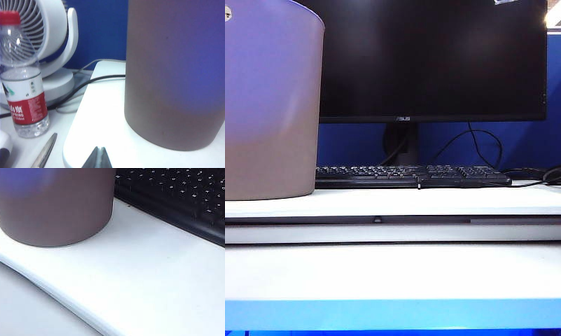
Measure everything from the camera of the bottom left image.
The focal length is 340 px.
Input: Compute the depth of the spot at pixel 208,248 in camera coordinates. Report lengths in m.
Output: 0.43 m, roughly.
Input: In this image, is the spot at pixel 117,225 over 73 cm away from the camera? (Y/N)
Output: N
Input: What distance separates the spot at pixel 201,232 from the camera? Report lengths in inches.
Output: Approximately 17 in.
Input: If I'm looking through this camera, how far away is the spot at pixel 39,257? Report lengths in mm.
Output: It's roughly 416 mm from the lens.
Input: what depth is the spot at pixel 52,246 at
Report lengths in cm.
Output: It's about 43 cm away.
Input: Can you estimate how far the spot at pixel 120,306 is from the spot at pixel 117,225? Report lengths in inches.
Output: ~6 in
